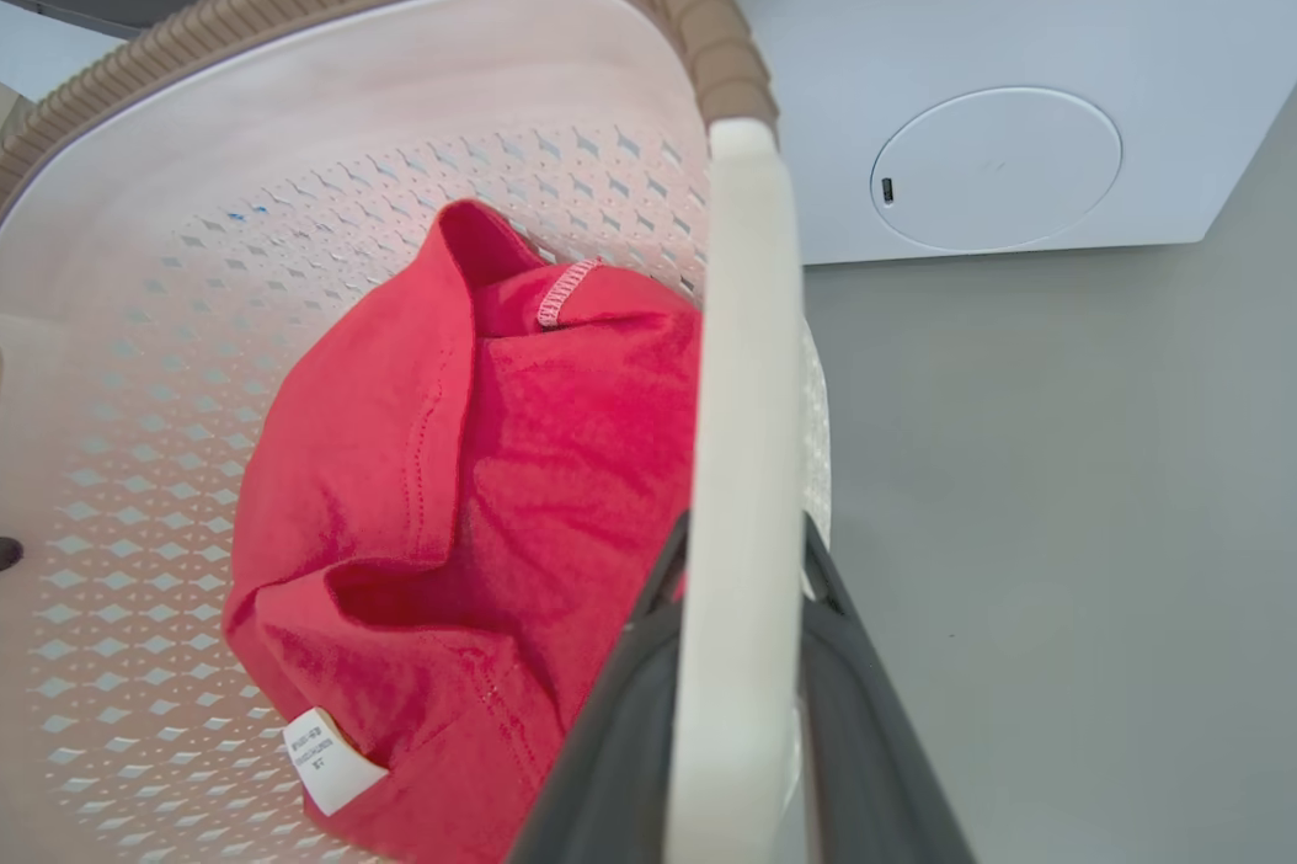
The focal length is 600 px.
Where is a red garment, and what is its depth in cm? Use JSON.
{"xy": [466, 486], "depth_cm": 15.8}
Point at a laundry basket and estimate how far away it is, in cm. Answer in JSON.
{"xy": [215, 188], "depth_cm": 16.6}
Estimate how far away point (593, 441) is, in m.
0.158
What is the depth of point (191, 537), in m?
0.212
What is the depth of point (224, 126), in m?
0.147
